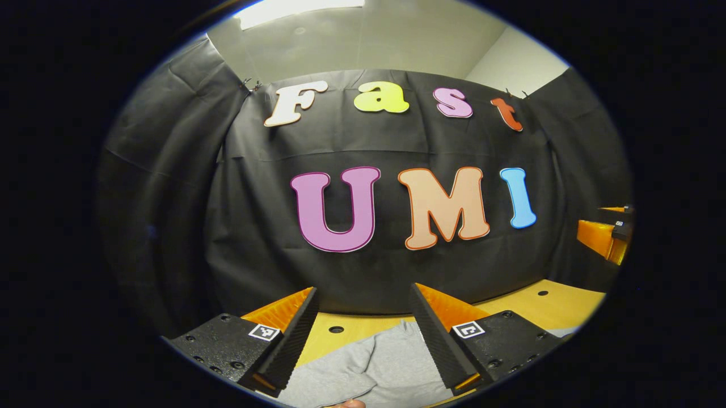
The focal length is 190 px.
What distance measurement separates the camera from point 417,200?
599 millimetres

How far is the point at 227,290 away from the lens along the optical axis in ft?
1.671

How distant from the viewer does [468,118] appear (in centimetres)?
64.4

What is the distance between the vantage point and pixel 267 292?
0.569m

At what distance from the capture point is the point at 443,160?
0.621m

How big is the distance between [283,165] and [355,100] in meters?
0.451

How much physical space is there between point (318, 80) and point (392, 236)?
946 mm

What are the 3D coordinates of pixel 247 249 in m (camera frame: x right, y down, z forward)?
(-0.439, 0.183, 0.571)

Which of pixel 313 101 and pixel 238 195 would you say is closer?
pixel 238 195

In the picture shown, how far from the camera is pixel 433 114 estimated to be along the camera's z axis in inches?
25.63

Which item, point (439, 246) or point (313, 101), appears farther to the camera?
point (313, 101)

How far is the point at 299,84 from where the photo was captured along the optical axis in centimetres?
72.0

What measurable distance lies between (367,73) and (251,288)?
1.284 metres

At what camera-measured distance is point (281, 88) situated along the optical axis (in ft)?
2.320

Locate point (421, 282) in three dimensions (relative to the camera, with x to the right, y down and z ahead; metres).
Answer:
(0.217, 0.316, 0.592)

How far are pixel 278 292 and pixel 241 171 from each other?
22.12 inches

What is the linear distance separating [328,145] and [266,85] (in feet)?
2.278

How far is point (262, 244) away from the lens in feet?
1.939

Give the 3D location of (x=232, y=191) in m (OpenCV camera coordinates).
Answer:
(-0.514, -0.071, 0.579)

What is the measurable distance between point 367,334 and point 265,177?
0.736 meters
